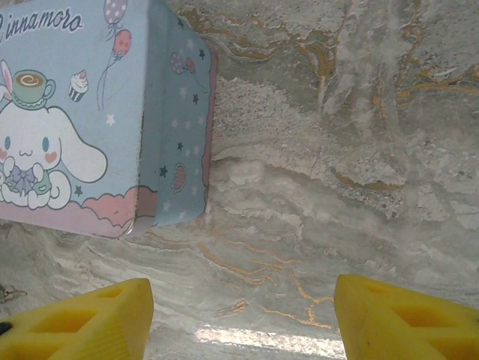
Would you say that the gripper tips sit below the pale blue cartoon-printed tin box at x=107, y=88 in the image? Yes.
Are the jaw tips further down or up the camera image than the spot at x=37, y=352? In the camera image, the jaw tips appear further up.
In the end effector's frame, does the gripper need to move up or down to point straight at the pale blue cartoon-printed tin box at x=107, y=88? It's up in the gripper's frame.
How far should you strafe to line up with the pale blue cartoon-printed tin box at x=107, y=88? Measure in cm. Maybe 6.7 cm left.
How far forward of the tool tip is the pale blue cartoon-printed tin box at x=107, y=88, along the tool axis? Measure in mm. Approx. 81 mm.
